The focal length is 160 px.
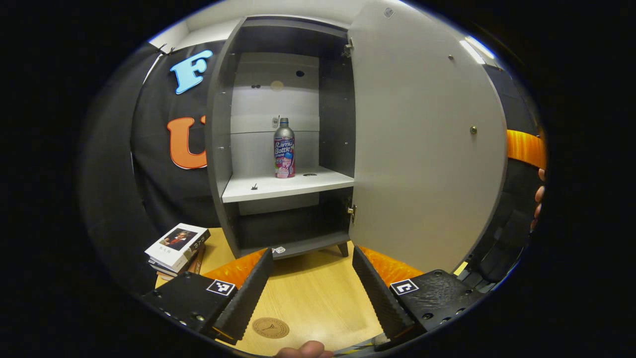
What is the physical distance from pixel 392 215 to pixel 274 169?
44.7cm

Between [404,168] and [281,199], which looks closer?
[404,168]

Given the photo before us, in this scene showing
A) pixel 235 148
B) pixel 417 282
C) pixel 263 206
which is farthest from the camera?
pixel 263 206

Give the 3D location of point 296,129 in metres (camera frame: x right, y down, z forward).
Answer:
(-0.072, -0.226, 0.576)

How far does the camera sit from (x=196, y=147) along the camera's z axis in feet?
1.87

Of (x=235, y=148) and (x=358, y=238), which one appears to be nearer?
(x=358, y=238)

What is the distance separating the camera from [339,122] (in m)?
0.46

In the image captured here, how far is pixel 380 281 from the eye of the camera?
0.263ft

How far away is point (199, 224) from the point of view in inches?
25.31

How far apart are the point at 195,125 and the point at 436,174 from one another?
87.7cm

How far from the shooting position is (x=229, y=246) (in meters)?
0.32

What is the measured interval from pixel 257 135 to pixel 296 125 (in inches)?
6.23

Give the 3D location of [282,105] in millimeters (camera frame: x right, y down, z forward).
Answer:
(-122, -327, 532)

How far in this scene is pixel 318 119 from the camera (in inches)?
23.60

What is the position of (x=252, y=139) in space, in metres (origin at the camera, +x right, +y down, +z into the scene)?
(-0.225, -0.167, 0.521)

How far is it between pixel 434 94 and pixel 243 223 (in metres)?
0.67

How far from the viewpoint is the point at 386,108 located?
0.28 m

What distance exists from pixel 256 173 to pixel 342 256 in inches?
18.45

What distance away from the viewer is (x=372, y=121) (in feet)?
1.08

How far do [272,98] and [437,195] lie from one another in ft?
1.99

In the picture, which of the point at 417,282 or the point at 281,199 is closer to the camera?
the point at 417,282

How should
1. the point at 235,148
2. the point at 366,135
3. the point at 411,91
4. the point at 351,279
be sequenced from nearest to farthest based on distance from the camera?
the point at 411,91
the point at 366,135
the point at 351,279
the point at 235,148

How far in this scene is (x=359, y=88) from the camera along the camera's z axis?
0.34 m
